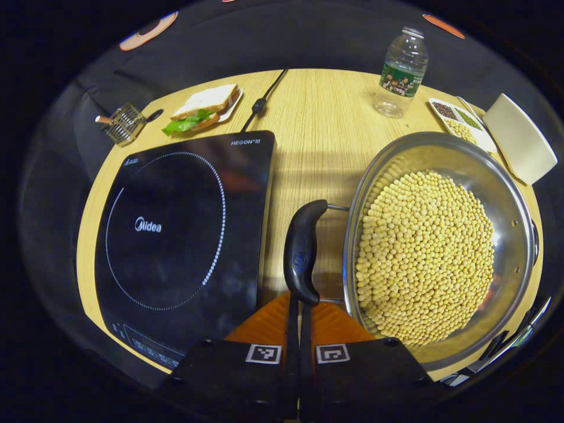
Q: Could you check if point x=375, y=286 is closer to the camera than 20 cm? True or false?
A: true
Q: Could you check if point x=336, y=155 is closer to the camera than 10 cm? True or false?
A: false
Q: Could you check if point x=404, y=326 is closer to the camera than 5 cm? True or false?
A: false
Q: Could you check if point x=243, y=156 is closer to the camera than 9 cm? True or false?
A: false
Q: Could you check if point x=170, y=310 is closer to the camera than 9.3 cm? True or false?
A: false
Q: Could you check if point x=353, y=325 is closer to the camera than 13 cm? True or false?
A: true
